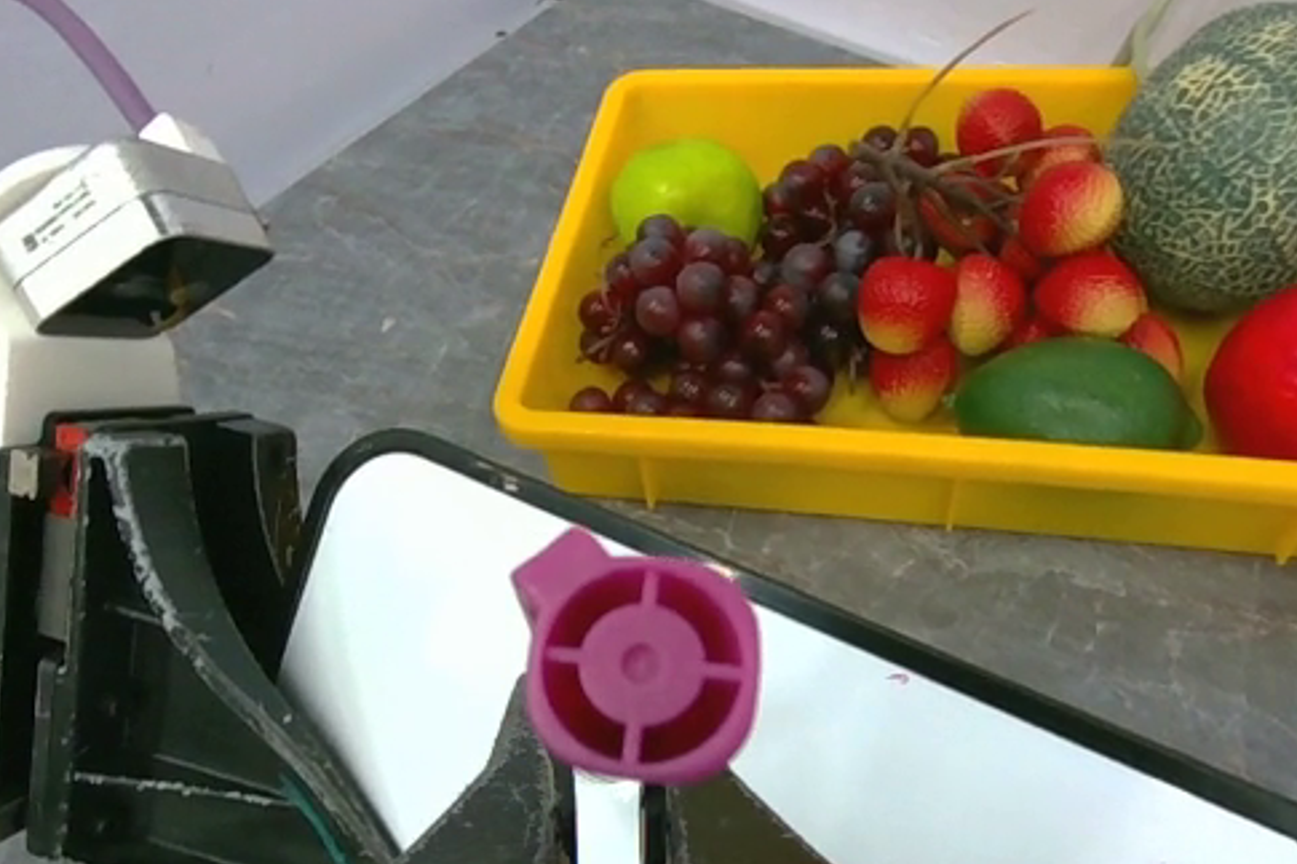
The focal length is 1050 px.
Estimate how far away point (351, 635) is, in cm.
25.2
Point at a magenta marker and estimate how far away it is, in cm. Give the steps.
Position in the image: (643, 659)
Opposite edges: (530, 656), (758, 656)
Apparent size = 758 − 530 = 228 px
True size ≈ 1.7 cm
Depth = focal length × true size / apparent size = 1050 × 1.7 / 228 = 7.8 cm
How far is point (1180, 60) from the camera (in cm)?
41.3
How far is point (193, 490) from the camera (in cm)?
25.3
